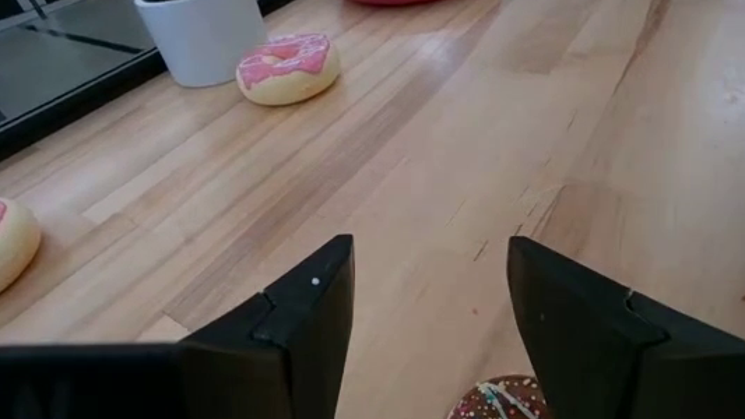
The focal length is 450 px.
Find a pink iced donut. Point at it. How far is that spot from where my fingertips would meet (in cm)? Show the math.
Where the fingertips would meet: at (434, 261), depth ≈ 11.0 cm
Pink iced donut: at (287, 71), depth ≈ 33.3 cm
Ahead = object depth − fingertip depth = 33.3 − 11.0 = 22.3 cm
Right of the fingertips ≈ -8.7 cm
Down from the fingertips ≈ -10.0 cm
Total distance = √(ahead² + right² + down²) = √(22.3² + (-8.7)² + (-10.0)²) = 25.9 cm
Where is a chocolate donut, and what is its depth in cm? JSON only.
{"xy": [502, 405], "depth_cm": 14.0}
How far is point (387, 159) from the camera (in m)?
0.277
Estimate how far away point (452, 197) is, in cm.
24.3
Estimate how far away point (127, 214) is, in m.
0.275
